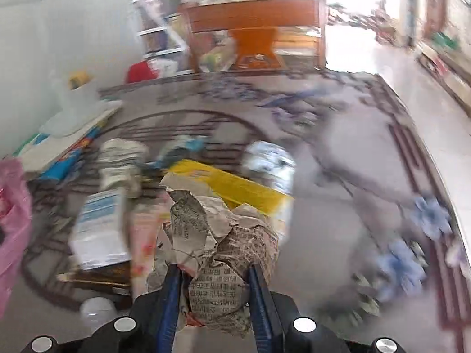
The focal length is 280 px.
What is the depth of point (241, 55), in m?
0.698
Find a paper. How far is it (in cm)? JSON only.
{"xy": [214, 242], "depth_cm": 11.6}
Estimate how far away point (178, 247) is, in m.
0.121
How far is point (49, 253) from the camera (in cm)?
32.4
